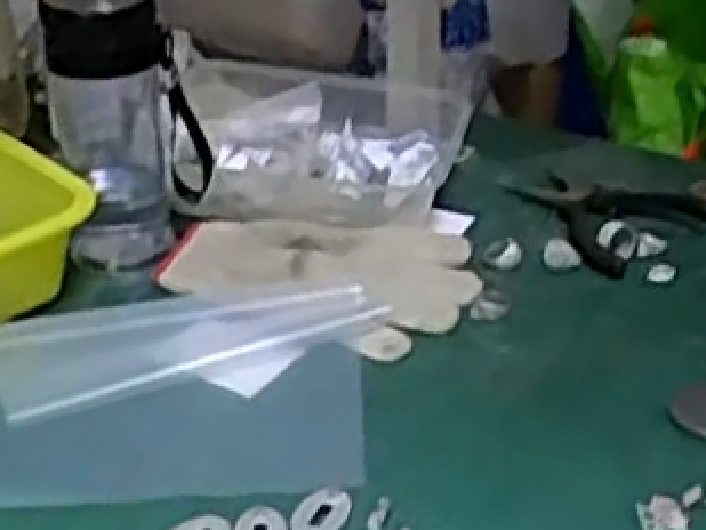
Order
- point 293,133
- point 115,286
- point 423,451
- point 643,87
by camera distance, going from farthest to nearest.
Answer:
point 643,87 > point 293,133 > point 115,286 > point 423,451

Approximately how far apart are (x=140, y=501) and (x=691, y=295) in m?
0.379

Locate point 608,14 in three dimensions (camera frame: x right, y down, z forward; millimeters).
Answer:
(385, -378, 1995)

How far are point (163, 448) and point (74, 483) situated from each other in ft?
0.165

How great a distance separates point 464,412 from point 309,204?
239 mm

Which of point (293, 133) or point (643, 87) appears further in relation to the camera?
point (643, 87)

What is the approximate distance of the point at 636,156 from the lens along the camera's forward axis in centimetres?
103.5

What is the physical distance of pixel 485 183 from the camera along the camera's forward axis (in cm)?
101.3

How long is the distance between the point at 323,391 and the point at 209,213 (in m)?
0.252

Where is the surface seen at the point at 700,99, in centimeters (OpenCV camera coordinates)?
(49.9, -23.9, 189.3)

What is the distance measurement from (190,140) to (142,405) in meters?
0.209

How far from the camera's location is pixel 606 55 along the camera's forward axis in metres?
2.084

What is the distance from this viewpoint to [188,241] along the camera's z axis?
928 mm

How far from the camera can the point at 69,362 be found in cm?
81.1

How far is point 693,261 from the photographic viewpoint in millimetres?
898

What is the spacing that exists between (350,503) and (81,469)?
0.151m

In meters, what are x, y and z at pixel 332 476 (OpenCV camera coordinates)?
(-0.010, 0.110, 0.710)

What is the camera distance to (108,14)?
0.819 meters

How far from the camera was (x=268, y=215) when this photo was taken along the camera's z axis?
37.62 inches

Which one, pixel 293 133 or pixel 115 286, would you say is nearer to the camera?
pixel 115 286

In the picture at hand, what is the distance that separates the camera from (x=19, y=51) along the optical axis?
1097mm

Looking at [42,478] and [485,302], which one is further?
[485,302]

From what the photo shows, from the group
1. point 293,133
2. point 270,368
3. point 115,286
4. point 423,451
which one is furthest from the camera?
point 293,133
